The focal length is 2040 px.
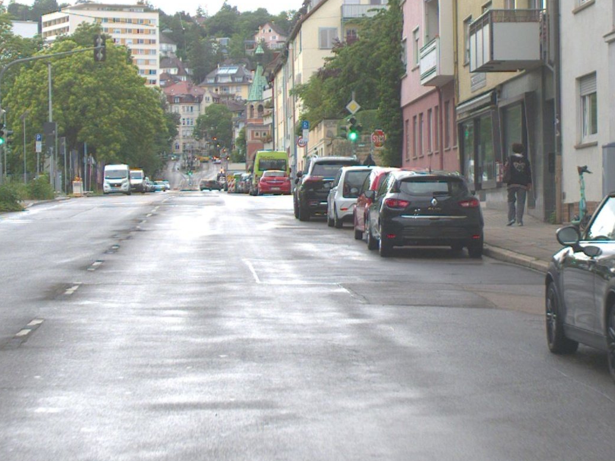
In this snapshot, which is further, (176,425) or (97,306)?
(97,306)

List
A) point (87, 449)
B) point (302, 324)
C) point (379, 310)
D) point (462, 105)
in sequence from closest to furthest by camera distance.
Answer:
point (87, 449) < point (302, 324) < point (379, 310) < point (462, 105)

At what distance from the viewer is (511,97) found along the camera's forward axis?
53.7 metres

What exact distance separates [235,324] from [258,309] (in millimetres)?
1540

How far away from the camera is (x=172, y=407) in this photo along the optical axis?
12.6 m

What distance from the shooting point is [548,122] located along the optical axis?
47350mm

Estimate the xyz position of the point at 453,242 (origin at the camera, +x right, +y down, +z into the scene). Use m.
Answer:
(2.44, 0.21, 34.34)

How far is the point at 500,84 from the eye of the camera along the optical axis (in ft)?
182

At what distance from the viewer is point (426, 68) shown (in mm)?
75040

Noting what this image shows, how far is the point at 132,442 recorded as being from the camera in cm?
1107

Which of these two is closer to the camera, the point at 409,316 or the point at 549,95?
the point at 409,316

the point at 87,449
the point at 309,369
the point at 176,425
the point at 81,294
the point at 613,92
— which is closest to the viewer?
the point at 87,449

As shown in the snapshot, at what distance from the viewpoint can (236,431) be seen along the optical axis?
37.4 feet

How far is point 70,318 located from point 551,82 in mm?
29721

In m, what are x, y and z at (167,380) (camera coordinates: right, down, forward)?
(-0.97, 1.04, 14.16)

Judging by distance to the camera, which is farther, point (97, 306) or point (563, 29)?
point (563, 29)

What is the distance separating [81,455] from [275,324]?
8.36 metres

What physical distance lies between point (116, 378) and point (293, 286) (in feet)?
33.7

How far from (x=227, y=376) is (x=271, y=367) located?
797 mm

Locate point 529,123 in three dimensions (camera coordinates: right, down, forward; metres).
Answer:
(5.58, -2.68, 51.37)

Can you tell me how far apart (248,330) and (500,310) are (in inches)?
156

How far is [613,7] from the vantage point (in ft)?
130

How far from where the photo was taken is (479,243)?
34257 mm
